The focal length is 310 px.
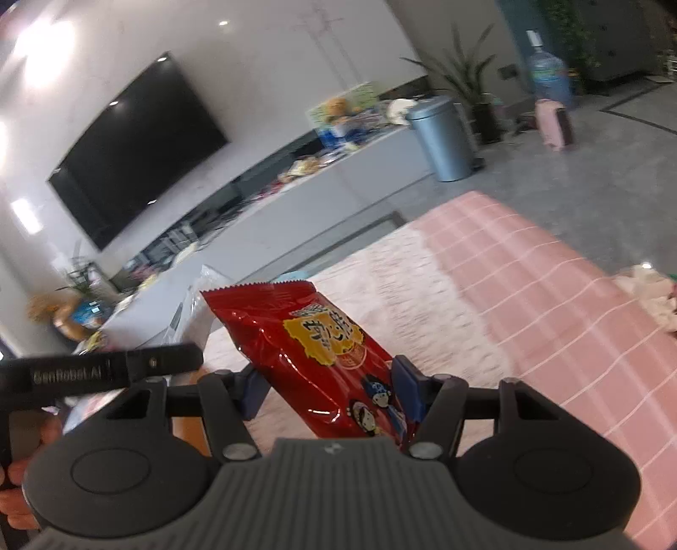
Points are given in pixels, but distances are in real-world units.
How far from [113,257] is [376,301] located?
2.141 metres

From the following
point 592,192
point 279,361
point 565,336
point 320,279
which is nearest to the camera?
point 279,361

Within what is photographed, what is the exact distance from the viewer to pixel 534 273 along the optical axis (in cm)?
30.7

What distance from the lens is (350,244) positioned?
1.445 metres

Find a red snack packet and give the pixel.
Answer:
[313, 343]

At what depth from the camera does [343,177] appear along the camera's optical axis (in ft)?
5.060

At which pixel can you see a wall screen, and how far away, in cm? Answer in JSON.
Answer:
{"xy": [135, 148], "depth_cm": 141.2}

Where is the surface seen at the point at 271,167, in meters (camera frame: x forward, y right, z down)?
(1.720, -0.361, -0.680)

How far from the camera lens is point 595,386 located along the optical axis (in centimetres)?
18.6

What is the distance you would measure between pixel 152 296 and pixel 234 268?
594 mm

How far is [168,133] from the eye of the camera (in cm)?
140.8

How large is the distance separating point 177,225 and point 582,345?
79.25 inches

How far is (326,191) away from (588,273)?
1.431 meters

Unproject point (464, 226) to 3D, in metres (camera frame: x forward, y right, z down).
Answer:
(0.435, 0.194, -0.086)

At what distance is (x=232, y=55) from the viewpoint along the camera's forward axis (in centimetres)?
131.1

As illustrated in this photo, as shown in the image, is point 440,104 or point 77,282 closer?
point 440,104

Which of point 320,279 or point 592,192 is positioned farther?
point 592,192

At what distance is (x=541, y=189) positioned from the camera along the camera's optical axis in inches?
40.11

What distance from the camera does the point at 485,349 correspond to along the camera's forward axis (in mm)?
274
